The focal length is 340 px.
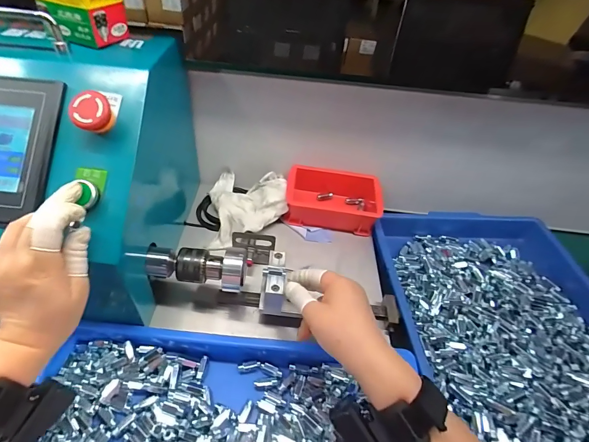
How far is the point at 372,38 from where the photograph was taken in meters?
2.365

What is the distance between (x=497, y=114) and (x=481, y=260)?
1.896 feet

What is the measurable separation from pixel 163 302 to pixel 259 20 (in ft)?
7.147

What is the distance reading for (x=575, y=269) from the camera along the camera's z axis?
524mm

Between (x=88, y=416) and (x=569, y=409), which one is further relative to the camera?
(x=569, y=409)

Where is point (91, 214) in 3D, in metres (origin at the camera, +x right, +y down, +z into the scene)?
(-0.196, -0.006, 0.310)

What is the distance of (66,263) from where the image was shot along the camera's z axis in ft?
0.908

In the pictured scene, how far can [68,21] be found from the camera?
34.3 centimetres

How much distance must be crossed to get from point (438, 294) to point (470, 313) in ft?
0.144

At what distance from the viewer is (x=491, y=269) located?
0.548 m

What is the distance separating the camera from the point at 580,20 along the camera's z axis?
77.34 inches

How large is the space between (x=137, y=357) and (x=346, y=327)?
0.248m

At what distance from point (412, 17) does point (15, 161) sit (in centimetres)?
193.0

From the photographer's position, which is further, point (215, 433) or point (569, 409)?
point (569, 409)

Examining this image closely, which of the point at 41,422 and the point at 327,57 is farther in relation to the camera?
the point at 327,57

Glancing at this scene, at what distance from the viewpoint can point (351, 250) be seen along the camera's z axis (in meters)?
0.536

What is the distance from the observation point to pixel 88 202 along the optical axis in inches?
11.76

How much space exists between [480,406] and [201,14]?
2.397 meters

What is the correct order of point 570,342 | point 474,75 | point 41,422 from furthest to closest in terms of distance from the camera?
point 474,75, point 570,342, point 41,422

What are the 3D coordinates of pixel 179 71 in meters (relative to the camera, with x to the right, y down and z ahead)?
(-0.163, -0.209, 0.462)

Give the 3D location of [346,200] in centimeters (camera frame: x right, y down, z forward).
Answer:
(8.9, -3.6, 60.0)

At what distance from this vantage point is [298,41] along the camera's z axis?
214.1 centimetres

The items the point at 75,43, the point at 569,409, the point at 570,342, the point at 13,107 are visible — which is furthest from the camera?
the point at 570,342
